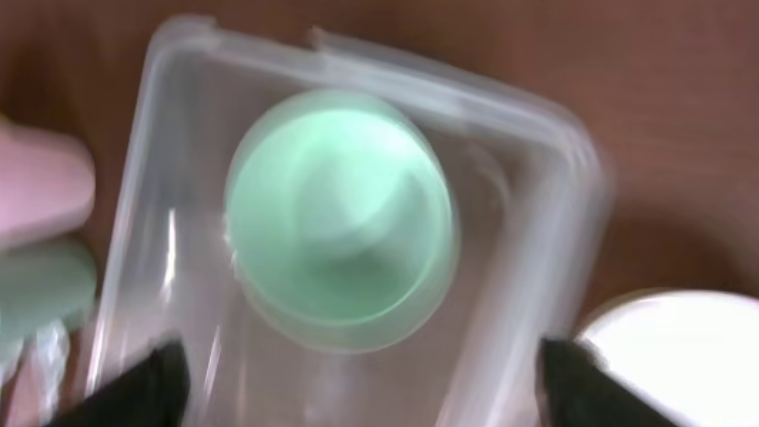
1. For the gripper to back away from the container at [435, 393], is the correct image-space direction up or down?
Up.
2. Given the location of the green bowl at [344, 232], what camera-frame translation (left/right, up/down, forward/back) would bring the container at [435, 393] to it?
0.053 m left; 0.093 m up; 0.002 m back.
